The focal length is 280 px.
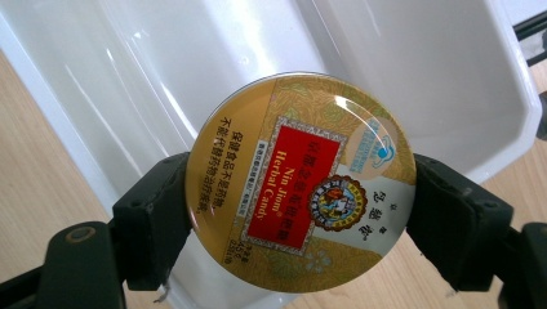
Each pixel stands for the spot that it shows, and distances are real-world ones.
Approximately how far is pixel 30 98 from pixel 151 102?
8.9 centimetres

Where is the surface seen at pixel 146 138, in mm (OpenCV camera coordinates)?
(-100, -12, 221)

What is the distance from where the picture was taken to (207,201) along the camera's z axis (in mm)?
85

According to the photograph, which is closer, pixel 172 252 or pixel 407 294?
pixel 172 252

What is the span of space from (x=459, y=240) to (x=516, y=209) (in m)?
0.278

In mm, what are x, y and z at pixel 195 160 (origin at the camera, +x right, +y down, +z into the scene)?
(-23, 2, 83)

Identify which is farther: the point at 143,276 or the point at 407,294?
the point at 407,294

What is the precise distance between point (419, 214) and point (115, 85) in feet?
0.734

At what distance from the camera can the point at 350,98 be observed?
7.9 cm

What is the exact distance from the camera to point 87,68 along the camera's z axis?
0.213 m

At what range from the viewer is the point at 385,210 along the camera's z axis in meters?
0.086

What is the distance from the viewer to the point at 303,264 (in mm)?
88

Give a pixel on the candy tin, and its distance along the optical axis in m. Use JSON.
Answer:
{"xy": [299, 179], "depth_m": 0.083}

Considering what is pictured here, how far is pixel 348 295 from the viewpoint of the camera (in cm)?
25.4

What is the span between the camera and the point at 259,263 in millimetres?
88

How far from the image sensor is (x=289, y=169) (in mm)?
82

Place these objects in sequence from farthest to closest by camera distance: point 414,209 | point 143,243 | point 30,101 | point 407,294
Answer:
point 407,294 → point 30,101 → point 414,209 → point 143,243
